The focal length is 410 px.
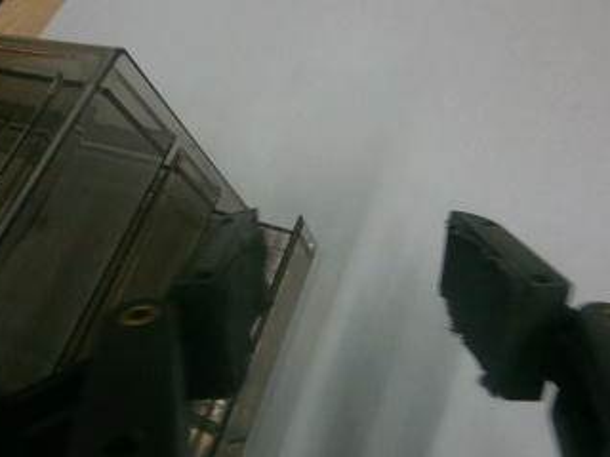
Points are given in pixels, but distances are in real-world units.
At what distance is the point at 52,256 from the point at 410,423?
12.2 cm

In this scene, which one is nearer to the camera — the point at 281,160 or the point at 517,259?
the point at 517,259

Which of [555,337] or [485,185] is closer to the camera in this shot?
[555,337]

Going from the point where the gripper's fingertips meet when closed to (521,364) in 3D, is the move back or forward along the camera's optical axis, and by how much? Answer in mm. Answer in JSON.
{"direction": "back", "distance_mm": 39}

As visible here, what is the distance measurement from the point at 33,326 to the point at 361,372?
0.346 feet

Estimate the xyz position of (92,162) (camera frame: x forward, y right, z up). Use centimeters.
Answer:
(9.9, -5.1, 1.6)

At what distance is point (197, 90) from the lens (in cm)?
22.6

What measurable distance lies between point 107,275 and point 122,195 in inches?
0.86

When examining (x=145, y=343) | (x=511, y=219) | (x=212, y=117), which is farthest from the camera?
(x=212, y=117)

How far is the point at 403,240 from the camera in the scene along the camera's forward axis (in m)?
0.17

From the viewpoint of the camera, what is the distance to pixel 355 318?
160 millimetres

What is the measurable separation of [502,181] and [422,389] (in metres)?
0.09

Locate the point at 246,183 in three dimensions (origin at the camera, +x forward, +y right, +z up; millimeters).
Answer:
(196, -27, 21)

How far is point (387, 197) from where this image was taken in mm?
178

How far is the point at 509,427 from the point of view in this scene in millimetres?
135

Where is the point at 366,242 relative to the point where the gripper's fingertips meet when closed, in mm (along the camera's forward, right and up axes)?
(59, 13, 1)

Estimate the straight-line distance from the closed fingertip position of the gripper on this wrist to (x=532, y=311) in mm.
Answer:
50

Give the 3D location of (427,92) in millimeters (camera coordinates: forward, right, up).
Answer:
(194, 58, 65)

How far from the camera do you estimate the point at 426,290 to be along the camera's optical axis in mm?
159

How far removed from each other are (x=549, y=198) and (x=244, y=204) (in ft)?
0.40

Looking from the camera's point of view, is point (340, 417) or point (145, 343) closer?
point (145, 343)

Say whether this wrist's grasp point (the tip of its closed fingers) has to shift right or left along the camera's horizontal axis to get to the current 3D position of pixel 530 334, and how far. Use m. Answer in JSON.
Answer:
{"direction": "right", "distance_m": 0.027}

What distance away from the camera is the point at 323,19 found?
227mm

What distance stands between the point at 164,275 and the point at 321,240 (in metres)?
0.07

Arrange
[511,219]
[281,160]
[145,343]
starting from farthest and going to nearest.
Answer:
[281,160] → [511,219] → [145,343]

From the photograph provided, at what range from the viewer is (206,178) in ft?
0.47

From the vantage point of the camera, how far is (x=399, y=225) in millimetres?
171
